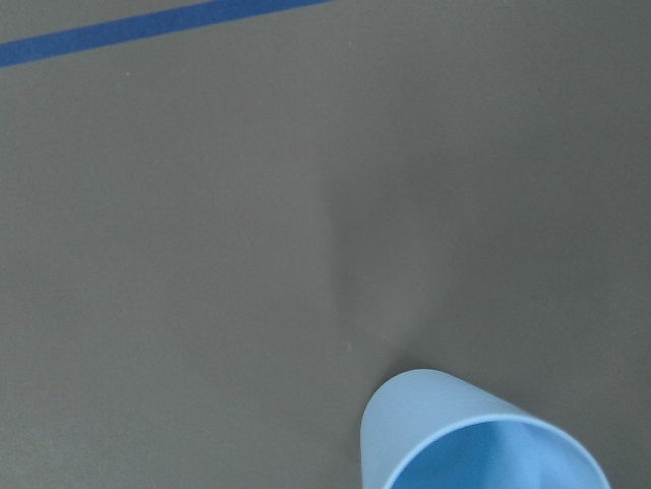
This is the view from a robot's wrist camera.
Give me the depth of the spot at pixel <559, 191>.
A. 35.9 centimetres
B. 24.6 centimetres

B.

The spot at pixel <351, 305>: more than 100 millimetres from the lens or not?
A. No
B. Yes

B.

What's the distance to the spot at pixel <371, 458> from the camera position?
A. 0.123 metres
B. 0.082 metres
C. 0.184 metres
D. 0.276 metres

C.

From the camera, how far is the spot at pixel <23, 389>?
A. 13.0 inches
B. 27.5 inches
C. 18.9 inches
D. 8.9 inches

D.

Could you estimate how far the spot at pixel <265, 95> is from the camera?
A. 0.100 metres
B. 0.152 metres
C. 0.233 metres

C.

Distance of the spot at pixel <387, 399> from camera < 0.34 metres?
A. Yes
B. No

A.

